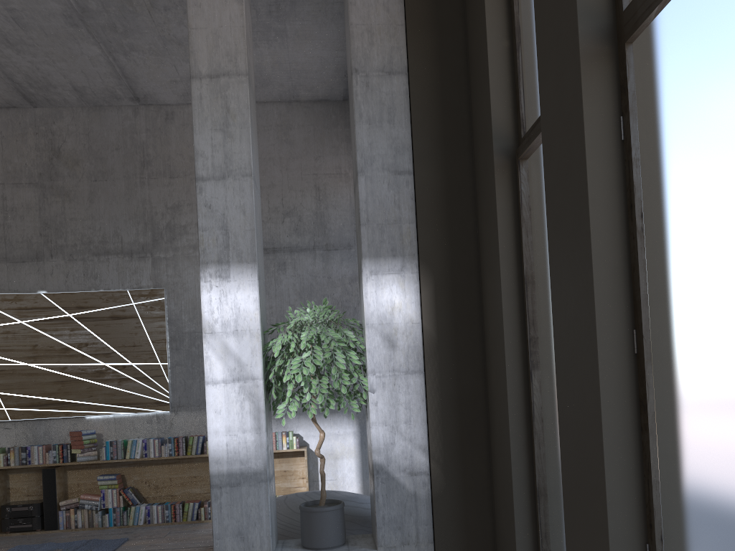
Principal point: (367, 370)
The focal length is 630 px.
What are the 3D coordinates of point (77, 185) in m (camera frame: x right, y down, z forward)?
(-3.56, -2.27, 7.71)

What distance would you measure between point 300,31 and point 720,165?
537cm

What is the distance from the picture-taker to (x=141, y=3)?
5.76 m

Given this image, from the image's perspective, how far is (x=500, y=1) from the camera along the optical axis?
4085mm

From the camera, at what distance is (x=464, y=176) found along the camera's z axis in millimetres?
4558

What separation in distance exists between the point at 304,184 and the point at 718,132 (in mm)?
6301

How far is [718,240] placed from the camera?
2.15 meters

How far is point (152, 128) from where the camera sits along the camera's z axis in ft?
25.5

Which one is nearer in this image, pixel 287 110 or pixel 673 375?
pixel 673 375

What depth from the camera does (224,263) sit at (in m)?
4.44

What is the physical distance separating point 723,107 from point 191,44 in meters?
3.69

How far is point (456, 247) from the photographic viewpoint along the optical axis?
4543 millimetres

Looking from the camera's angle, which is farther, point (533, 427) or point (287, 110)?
point (287, 110)

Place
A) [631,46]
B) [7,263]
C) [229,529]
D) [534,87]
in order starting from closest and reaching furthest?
[631,46], [534,87], [229,529], [7,263]

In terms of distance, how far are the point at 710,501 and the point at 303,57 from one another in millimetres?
6319

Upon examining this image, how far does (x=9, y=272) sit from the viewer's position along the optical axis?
7639 mm

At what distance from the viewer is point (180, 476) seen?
771cm

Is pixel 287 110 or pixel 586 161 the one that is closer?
pixel 586 161

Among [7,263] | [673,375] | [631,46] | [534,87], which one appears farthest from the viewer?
[7,263]

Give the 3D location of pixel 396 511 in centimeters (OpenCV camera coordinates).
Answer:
(21, 101, 448)

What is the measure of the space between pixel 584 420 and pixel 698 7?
1.63 meters

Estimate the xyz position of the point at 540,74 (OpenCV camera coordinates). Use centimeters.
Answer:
(87, -148, 316)

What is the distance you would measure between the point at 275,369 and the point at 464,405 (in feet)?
4.52
